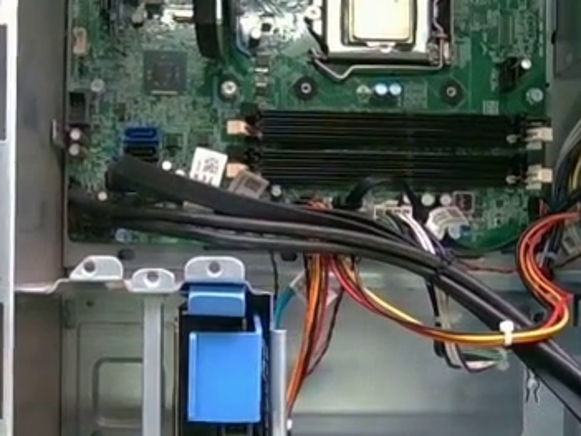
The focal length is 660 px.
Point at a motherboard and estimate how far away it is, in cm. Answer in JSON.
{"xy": [292, 35], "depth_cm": 33.3}
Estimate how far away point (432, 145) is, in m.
0.329
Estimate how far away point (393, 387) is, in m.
0.349
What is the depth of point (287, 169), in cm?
32.5
